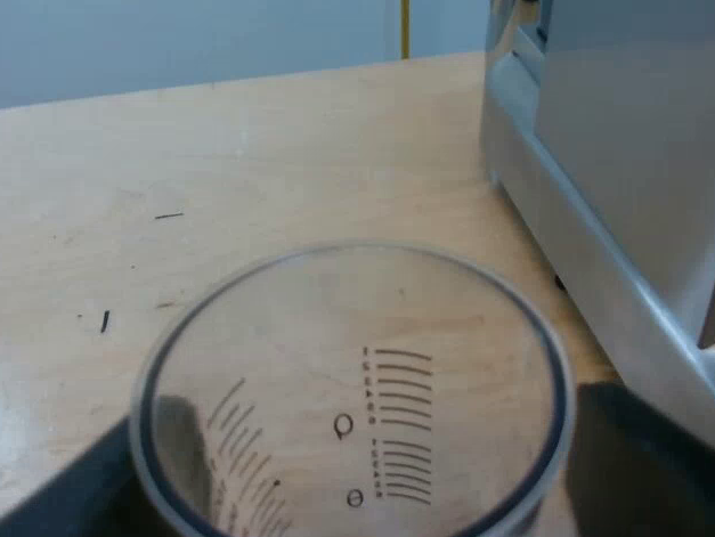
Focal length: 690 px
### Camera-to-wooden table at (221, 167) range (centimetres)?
34.6 cm

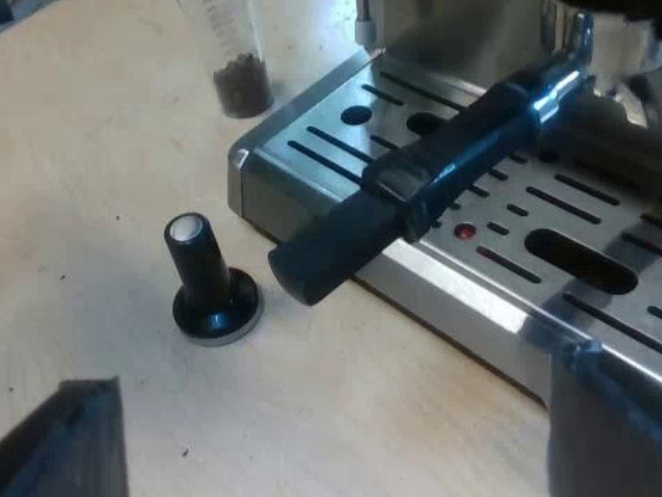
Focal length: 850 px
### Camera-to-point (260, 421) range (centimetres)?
43.9 cm

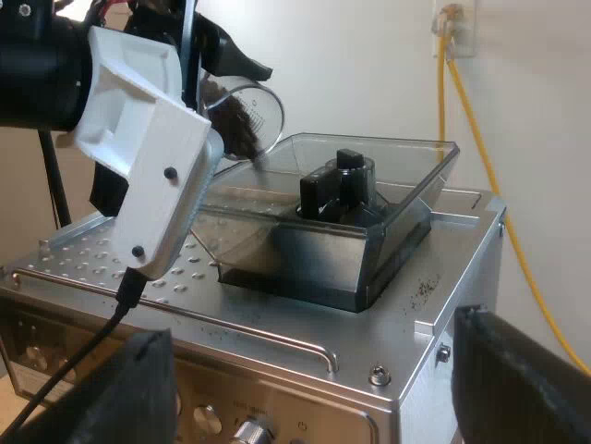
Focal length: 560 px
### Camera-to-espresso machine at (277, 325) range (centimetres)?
30.8 cm

